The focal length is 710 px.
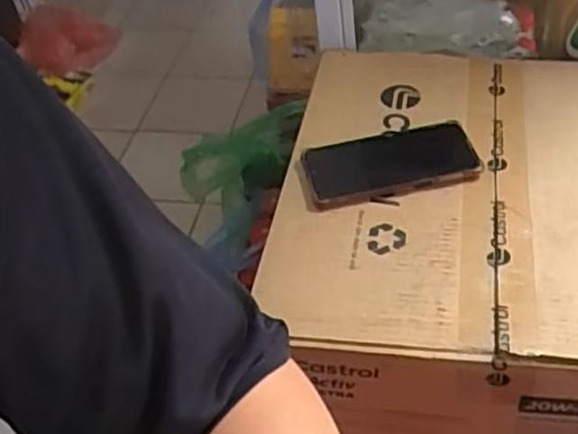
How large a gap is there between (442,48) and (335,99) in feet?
0.580

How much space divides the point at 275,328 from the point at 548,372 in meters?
0.278

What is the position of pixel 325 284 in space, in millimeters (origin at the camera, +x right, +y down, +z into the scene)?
(32, 56, 599)

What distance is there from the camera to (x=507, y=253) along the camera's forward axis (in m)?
0.592

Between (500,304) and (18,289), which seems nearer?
(18,289)

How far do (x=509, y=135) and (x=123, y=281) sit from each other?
0.535 meters

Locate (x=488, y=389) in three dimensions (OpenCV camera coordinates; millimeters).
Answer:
(159, 137, 557)

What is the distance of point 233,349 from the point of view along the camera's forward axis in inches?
12.77

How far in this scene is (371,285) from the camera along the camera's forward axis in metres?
0.593

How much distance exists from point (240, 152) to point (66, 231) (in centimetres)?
88.3

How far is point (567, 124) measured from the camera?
2.325 feet

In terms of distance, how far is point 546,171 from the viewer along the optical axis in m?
0.661

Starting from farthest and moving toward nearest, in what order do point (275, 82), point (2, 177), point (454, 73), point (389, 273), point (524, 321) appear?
1. point (275, 82)
2. point (454, 73)
3. point (389, 273)
4. point (524, 321)
5. point (2, 177)

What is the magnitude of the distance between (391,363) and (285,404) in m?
0.252

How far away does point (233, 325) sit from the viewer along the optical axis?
33.6 centimetres

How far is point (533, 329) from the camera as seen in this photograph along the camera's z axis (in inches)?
21.08

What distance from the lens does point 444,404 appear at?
588 mm

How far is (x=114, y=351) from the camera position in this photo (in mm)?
275

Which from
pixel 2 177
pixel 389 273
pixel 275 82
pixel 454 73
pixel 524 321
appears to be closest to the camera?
pixel 2 177

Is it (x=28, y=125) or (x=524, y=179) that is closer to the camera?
(x=28, y=125)

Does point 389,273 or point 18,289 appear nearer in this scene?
point 18,289

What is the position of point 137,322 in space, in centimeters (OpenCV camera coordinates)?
(-5.5, 3.9, 27.7)

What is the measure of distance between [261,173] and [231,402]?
801 mm
